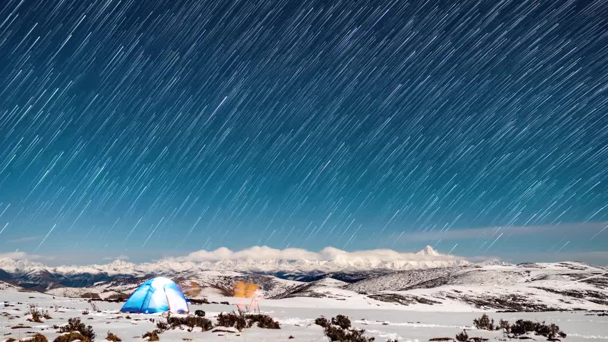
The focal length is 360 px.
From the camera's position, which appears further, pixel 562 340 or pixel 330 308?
pixel 330 308

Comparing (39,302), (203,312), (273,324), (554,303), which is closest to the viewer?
(273,324)

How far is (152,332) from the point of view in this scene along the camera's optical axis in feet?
39.0

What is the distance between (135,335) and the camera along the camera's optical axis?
12.2 m

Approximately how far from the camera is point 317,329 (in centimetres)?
1442

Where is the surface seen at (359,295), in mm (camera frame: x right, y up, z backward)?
(7791, -17488, -50312)

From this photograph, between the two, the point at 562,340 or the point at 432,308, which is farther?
the point at 432,308

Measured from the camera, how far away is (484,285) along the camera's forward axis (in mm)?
75812

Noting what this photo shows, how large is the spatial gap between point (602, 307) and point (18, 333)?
7162 cm

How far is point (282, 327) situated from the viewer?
1501cm

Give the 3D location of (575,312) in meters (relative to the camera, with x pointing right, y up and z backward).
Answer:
(21.19, -11.05, -27.84)

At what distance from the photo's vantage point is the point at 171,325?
1408 cm

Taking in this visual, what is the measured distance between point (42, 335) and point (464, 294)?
59.9 m

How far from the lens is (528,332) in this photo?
1418cm

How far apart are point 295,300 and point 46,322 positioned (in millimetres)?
27207

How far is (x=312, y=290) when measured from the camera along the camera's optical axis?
56.7 meters

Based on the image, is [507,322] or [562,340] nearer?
[562,340]

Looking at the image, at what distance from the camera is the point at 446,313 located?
28.9 meters

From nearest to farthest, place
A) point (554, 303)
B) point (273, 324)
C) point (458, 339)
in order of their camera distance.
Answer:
point (458, 339) < point (273, 324) < point (554, 303)

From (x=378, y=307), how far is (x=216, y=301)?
1583cm

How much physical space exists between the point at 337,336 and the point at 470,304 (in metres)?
45.6

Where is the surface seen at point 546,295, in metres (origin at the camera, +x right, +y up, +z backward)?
(41.98, -21.46, -61.75)

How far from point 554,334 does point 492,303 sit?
1823 inches
